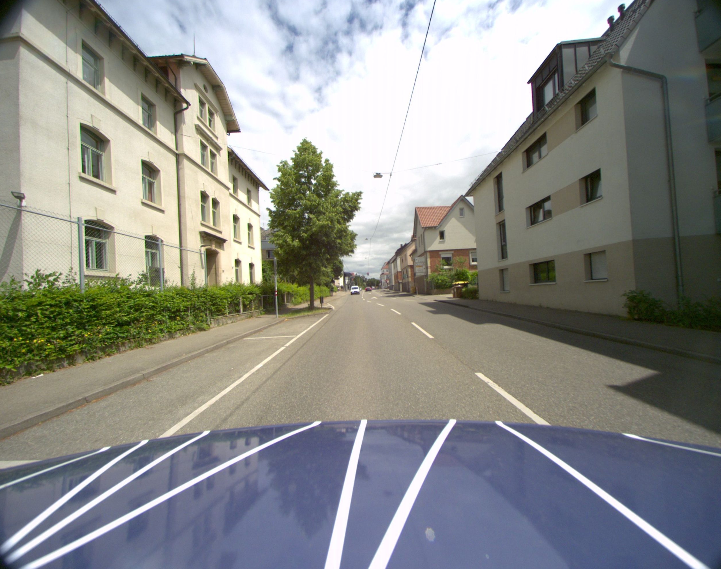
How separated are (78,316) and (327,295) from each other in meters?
35.8

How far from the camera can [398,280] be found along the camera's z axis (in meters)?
62.5

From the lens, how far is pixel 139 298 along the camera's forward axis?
7524mm

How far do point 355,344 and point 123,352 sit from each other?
5964 millimetres

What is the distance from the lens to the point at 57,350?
5223 millimetres

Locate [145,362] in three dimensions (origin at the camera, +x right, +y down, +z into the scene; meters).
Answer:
(-5.08, 1.85, 6.27)

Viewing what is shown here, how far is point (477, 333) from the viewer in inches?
315

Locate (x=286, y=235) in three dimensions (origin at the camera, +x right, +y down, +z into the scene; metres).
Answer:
(-4.44, -2.95, 15.93)

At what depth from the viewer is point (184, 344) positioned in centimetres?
820

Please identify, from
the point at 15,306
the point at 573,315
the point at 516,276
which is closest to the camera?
the point at 15,306

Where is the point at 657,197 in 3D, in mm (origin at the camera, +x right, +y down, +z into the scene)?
(9078, -2659, 7915)

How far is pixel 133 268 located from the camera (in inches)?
483

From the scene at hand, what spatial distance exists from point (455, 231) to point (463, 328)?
25393 millimetres

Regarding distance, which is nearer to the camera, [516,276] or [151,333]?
[151,333]

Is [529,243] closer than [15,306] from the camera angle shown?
No

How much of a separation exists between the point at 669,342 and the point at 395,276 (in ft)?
205

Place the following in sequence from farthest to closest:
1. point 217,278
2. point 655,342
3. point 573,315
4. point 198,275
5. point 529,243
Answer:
point 217,278, point 198,275, point 529,243, point 573,315, point 655,342

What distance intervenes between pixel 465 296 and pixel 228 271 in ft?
61.2

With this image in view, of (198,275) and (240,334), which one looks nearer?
(240,334)

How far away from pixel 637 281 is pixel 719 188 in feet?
13.6

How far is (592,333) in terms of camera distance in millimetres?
6852

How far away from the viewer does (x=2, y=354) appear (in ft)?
14.9

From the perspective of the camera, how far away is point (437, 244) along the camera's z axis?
31.7 m
